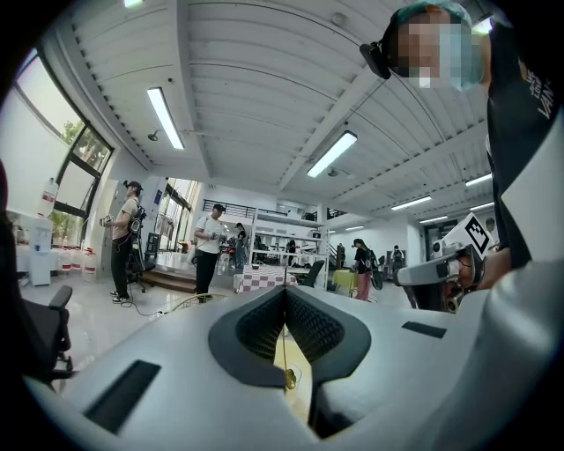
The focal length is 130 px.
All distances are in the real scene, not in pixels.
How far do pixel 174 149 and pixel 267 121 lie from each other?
2.285m

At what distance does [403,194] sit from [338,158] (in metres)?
2.813

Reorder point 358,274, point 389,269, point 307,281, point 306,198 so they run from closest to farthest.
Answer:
1. point 307,281
2. point 358,274
3. point 306,198
4. point 389,269

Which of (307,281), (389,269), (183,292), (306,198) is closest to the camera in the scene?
(307,281)

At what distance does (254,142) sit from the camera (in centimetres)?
224.0

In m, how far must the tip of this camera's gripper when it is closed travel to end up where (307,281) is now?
1.740

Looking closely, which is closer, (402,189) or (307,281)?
(307,281)

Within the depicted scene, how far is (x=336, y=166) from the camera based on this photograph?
2782 millimetres

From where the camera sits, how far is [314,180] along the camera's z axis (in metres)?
3.505

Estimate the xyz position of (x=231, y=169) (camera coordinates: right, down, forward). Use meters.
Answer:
(-1.353, -1.432, 3.225)

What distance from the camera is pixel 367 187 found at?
125.85 inches

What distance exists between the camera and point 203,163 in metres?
2.557

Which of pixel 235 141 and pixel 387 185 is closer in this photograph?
pixel 235 141

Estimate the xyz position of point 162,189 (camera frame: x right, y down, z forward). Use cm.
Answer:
(-401.7, -114.1, 347.3)

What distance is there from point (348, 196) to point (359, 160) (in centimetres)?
161.4

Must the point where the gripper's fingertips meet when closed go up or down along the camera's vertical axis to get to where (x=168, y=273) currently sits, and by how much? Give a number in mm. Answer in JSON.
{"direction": "down", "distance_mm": 1097}

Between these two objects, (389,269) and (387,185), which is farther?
(389,269)

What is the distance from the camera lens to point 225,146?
7.871 feet

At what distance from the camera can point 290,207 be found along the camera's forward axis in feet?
16.669

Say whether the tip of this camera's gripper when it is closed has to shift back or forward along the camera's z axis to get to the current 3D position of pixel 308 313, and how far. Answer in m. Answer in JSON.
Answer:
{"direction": "back", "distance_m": 0.035}

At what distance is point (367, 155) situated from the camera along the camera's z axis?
2.247 meters

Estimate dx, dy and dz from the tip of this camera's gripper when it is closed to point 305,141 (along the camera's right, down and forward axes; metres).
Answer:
(0.407, -1.575, 2.087)

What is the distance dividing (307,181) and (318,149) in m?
1.271

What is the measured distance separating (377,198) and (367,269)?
2649mm

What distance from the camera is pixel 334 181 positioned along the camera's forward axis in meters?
3.399

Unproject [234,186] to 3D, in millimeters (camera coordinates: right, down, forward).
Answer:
(-1367, -1074, 3592)

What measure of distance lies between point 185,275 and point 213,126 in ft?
10.653
